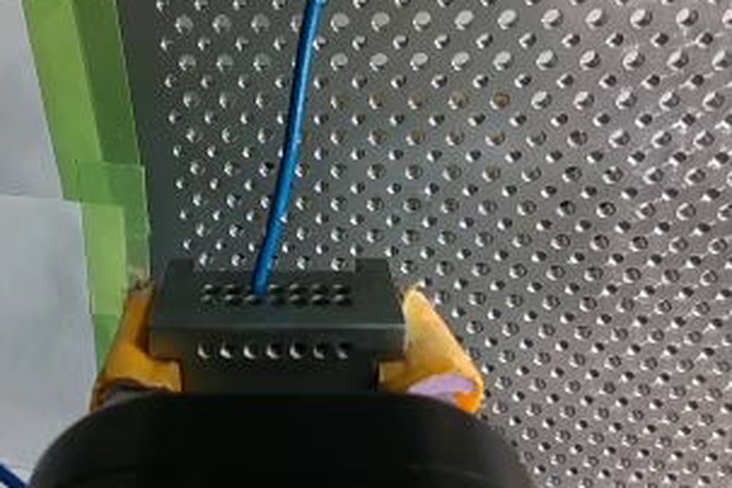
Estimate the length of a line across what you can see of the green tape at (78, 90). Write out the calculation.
Real span: about 4.9 cm
Edges: (53, 141), (134, 128)
Apparent span = sqrt((134 - 53)^2 + (141 - 128)^2) = 82 px
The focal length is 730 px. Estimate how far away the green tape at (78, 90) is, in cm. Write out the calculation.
Depth = focal length * real span / apparent span = 730 * 4.9 / 82 = 43.6 cm
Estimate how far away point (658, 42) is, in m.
0.348
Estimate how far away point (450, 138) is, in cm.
38.6
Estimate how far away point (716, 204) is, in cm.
37.8
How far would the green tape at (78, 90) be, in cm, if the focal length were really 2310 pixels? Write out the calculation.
Depth = focal length * real span / apparent span = 2310 * 4.9 / 82 = 138.0 cm
